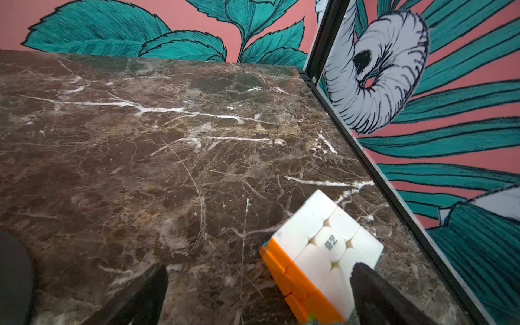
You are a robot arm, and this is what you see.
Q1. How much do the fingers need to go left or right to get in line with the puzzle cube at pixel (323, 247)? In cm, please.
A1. Probably 4.1 cm to the right.

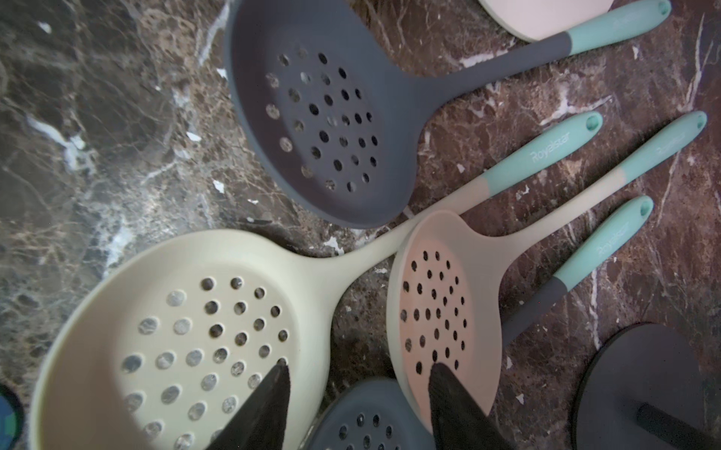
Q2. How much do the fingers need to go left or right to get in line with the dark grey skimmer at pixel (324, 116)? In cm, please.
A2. Probably 1.7 cm to the left.

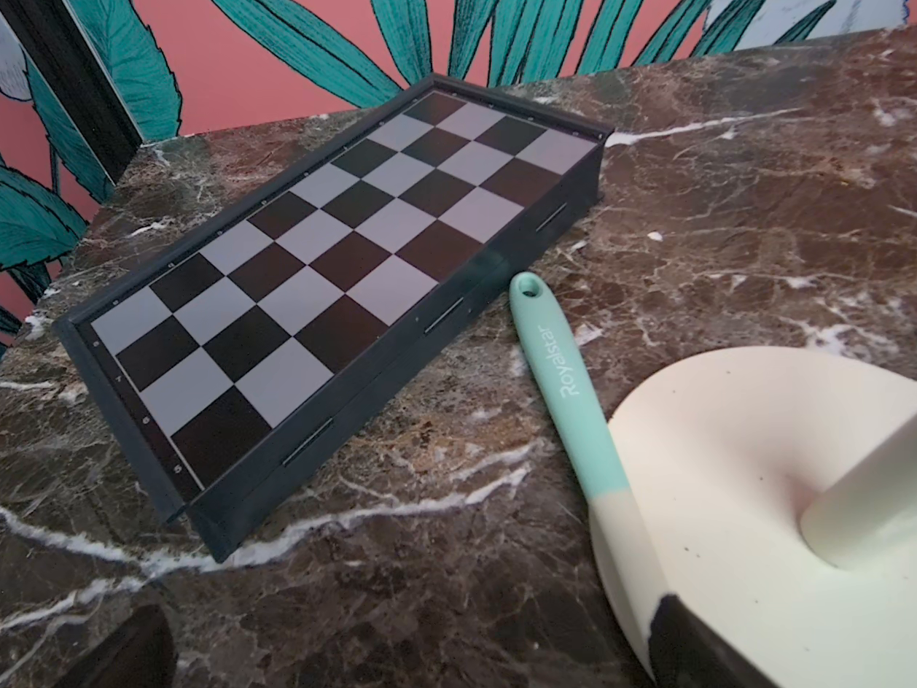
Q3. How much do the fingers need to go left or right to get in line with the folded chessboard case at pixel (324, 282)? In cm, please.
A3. Probably 3.5 cm to the left.

